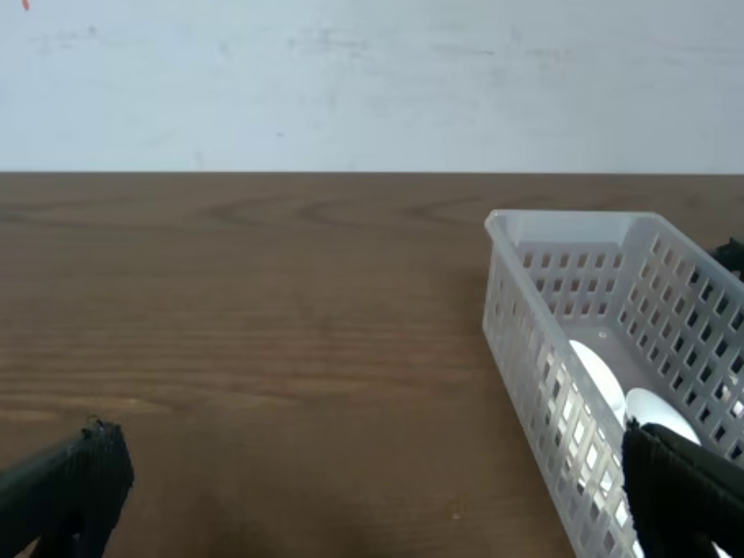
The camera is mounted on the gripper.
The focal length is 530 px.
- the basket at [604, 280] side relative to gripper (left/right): right
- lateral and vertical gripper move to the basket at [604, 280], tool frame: right 6.7 in, then down 4.2 in
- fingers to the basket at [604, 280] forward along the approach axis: 10.6 in
